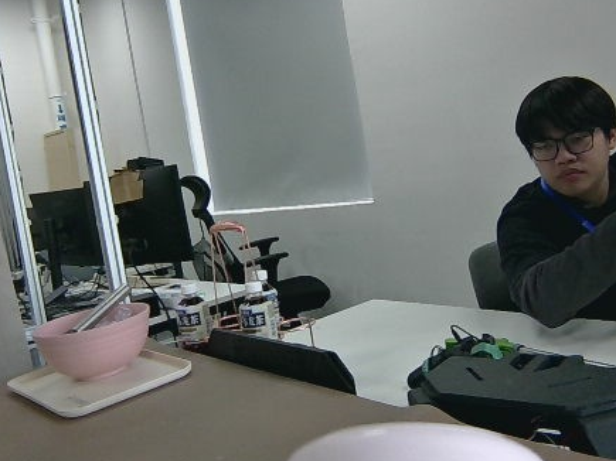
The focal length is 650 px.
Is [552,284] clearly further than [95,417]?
Yes

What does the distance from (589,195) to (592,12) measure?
1.340 meters

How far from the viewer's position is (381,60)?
10.432ft

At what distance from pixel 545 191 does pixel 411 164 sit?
69.46 inches

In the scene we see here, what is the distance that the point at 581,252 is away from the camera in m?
1.130

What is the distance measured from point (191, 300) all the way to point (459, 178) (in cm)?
191.4

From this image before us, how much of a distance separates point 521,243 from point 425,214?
5.869 feet

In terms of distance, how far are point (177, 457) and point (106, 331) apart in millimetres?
383

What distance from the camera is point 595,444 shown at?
65.9 cm

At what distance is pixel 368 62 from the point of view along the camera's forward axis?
324.9 centimetres

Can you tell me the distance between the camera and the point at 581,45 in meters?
2.390

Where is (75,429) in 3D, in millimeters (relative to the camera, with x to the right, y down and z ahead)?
(-320, 275, 947)

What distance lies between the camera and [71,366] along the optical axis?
3.715 ft

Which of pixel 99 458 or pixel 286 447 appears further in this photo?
pixel 99 458

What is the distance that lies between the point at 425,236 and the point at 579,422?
8.228ft

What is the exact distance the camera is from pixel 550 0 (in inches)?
96.53

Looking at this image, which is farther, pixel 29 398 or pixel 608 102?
pixel 608 102

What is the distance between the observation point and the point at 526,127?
1.336 meters

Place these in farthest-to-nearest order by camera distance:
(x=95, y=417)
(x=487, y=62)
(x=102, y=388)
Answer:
(x=487, y=62)
(x=102, y=388)
(x=95, y=417)

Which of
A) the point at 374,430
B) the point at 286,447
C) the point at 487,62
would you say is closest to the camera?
the point at 374,430

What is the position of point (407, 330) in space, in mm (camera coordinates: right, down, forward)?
(224, 225, 1481)

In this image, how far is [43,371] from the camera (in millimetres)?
1248

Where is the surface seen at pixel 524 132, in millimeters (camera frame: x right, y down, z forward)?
(457, -207, 1347)
